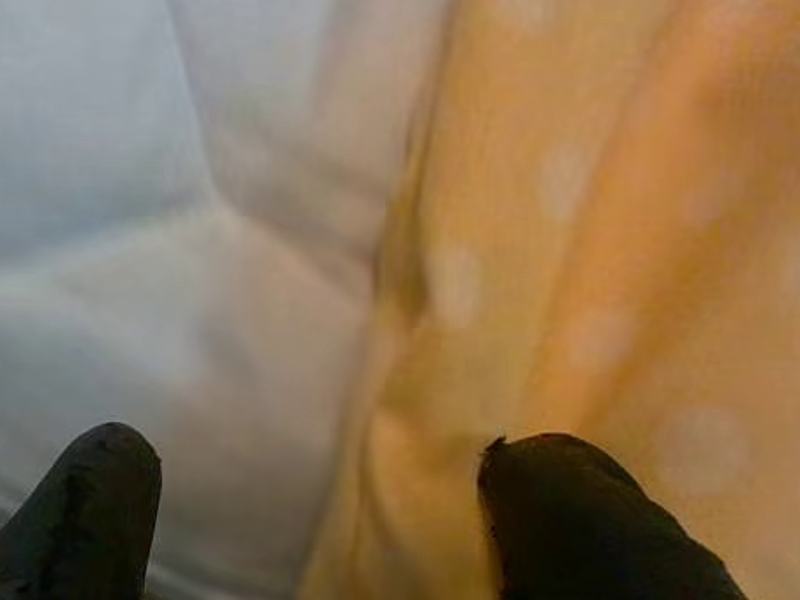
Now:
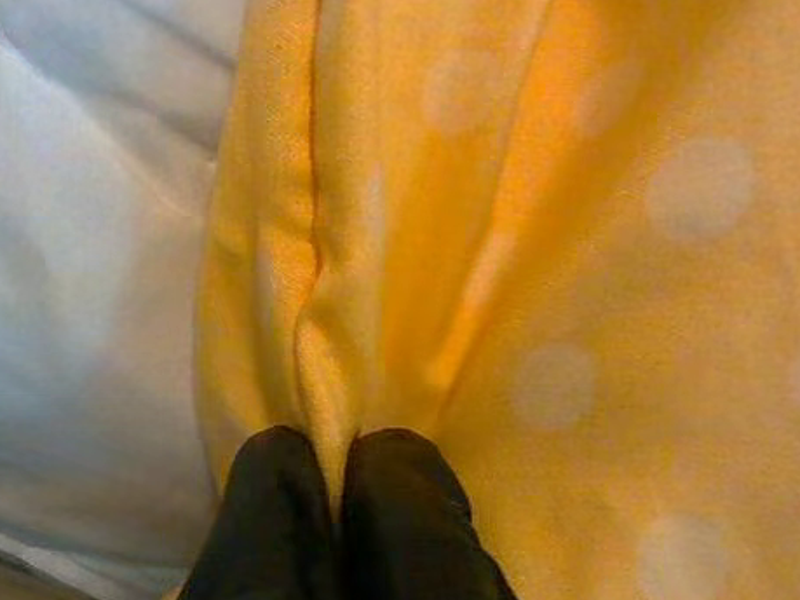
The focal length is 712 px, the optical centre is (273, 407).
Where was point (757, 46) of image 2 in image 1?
out of view
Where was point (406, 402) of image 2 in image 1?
hidden
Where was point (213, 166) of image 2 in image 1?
[386, 291]
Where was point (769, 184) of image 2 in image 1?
out of view
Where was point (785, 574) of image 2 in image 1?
out of view
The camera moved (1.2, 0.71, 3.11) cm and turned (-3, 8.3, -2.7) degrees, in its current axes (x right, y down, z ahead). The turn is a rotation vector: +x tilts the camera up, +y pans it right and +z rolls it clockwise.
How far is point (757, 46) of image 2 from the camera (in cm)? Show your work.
In image 1: out of view, so can't triangulate
Depth ≈ 8.2 cm
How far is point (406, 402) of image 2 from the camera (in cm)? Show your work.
In image 1: hidden, so can't triangulate
Depth ≈ 9.6 cm
